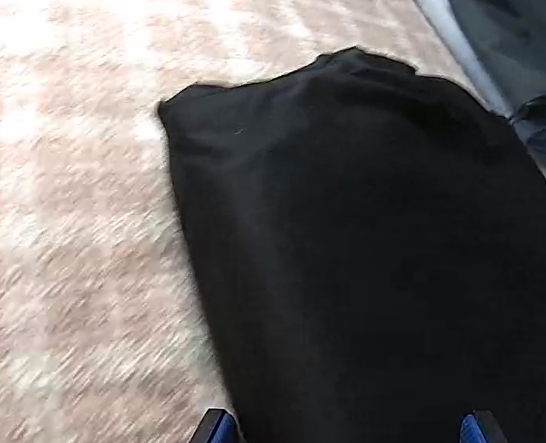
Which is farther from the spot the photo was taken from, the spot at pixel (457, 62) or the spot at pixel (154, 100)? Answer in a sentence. It's the spot at pixel (457, 62).
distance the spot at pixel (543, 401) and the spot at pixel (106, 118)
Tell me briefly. Looks like 7.2 inches.
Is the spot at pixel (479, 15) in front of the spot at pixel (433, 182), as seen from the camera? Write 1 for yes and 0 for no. 0
